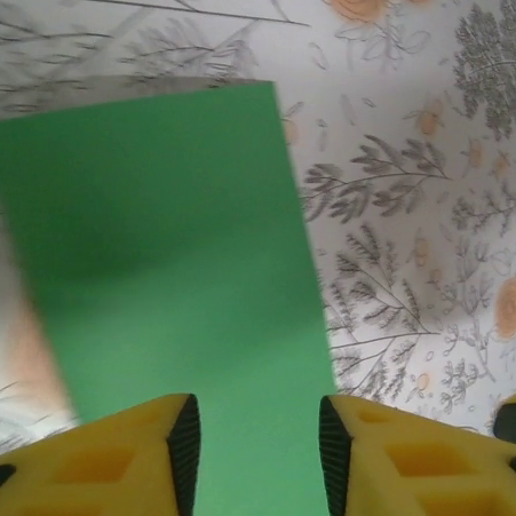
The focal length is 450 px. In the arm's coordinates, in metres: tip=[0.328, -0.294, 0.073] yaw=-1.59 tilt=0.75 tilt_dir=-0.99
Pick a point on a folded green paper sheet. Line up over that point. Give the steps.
Folded green paper sheet: pixel (169, 274)
Spot straight below the gripper: (152, 355)
Gap right in the picture: about 0.007 m
Gap up in the picture: about 0.025 m
Picture right, in the arm's axes = (cos(yaw), sin(yaw)) = (cos(-1.59), sin(-1.59)) = (-0.019, -1.000)
Picture up, in the arm's axes = (-sin(yaw), cos(yaw)) = (1.000, -0.019)
Move = gap right * picture right + gap up * picture up = 0.007 * (-0.019, -1.000) + 0.025 * (1.000, -0.019) = (0.025, -0.007) m
New position = tip + move = (0.328, -0.294) + (0.025, -0.007) = (0.353, -0.301) m
Length of the move = sqrt(0.025^2 + (-0.007)^2) = 0.026 m
Lined up to begin with (within 0.02 m)? 0.026 >= 0.02, so no
